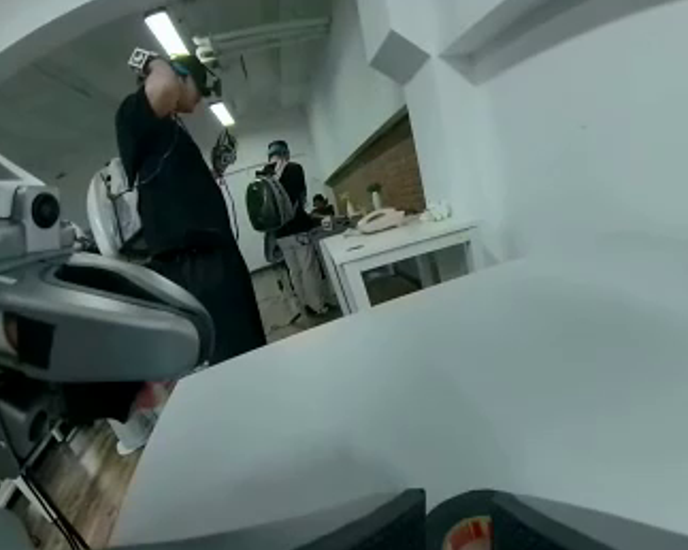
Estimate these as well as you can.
Say the depth of pixel x=290, y=491. In millimetres, please. Use a full sentence.
Pixel x=290, y=491 is at a depth of 221 millimeters.
Depth estimate for pixel x=424, y=310, please. In millimetres, please. Use a full sentence.
Pixel x=424, y=310 lies at roughly 471 millimeters from the camera.
which one closer to camera, pixel x=465, y=156 or pixel x=324, y=335? Use a full sentence.
Looking at pixel x=465, y=156 and pixel x=324, y=335, what sits nearer the lens is pixel x=324, y=335.
What's the camera depth reading for pixel x=284, y=308, in millimetres? Use a full sentence.
The camera is separated from pixel x=284, y=308 by 3731 millimeters.
Camera distance of pixel x=337, y=156, in millimetres? Use a full sentence.
Pixel x=337, y=156 has a depth from the camera of 4244 millimeters.
How far is pixel x=465, y=156 away from pixel x=324, y=335, in millimetres? Use a full sentence.
Measured in 3D, the distance from pixel x=465, y=156 to pixel x=324, y=335 is 1154 millimeters.
Is pixel x=488, y=421 less than 100 millimeters from the camera?
no
Give an estimate of the distance between pixel x=488, y=421 and pixel x=337, y=156. In millimetres, please. Use a full sentence.
In the real scene, pixel x=488, y=421 and pixel x=337, y=156 are separated by 4349 millimeters, point to point.
